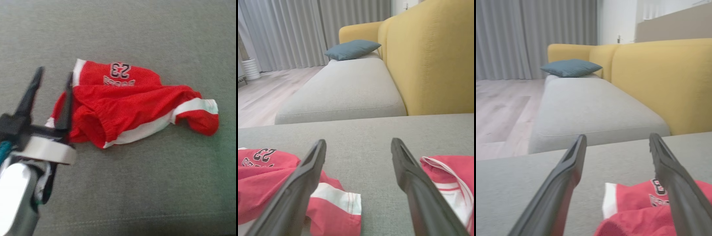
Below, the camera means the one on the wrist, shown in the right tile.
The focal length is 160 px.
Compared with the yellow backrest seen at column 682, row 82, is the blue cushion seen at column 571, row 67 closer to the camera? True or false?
False.
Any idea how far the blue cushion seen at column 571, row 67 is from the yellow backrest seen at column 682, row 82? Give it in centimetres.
Around 122.8 centimetres, point to point.
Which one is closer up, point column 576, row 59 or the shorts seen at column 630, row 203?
The shorts seen at column 630, row 203.
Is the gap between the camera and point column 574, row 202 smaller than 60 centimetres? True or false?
True.
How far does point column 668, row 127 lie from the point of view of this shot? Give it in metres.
0.682 metres.
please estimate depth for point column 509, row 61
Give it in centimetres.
Maybe 333.3 centimetres.
